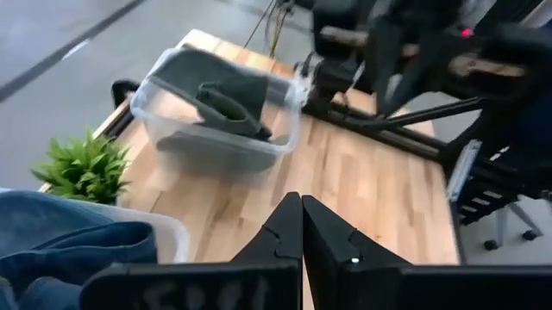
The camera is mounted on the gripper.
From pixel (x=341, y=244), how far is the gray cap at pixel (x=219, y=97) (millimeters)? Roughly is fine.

426

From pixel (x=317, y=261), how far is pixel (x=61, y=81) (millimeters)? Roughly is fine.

2024

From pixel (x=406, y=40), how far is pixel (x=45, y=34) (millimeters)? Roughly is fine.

2332

